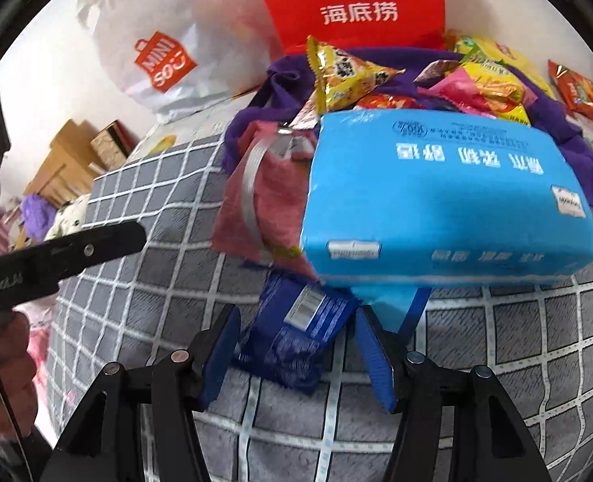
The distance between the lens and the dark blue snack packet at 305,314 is 12 centimetres.
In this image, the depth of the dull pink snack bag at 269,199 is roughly 13 centimetres.
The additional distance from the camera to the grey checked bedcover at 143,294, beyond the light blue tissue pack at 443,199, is 9 centimetres.
